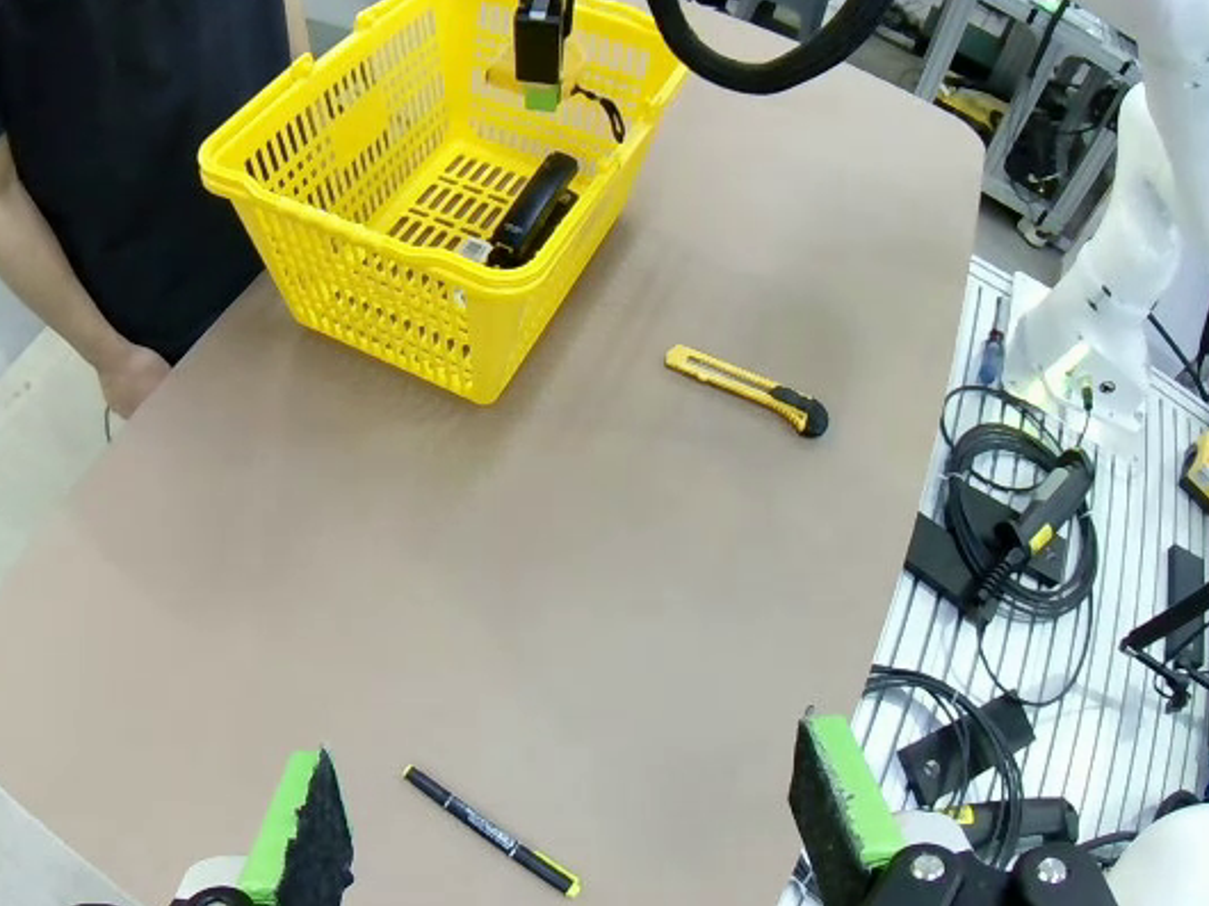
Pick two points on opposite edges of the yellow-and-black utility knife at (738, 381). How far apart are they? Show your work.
True size ~ 14.5 cm
Endpoints: (671, 347), (827, 426)
Size in the image = sqrt((827 - 671)**2 + (426 - 347)**2) = 175 px
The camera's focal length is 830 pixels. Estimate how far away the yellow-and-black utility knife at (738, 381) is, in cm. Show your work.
Distance from the camera = focal length * true size / size in the image = 830 * 14.5 / 175 = 68.8 cm
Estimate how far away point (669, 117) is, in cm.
83.8
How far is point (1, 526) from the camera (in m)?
1.507
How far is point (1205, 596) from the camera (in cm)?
54.3
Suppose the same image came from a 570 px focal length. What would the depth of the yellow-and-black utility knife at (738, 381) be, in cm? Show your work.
Distance from the camera = focal length * true size / size in the image = 570 * 14.5 / 175 = 47.2 cm
